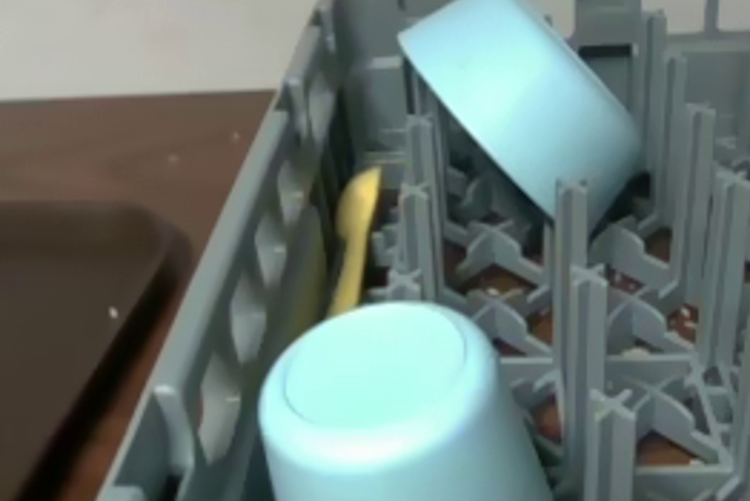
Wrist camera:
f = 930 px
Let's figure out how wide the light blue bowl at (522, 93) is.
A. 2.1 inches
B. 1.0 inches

A. 2.1 inches

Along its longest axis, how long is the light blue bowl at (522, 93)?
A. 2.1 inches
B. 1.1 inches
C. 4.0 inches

C. 4.0 inches

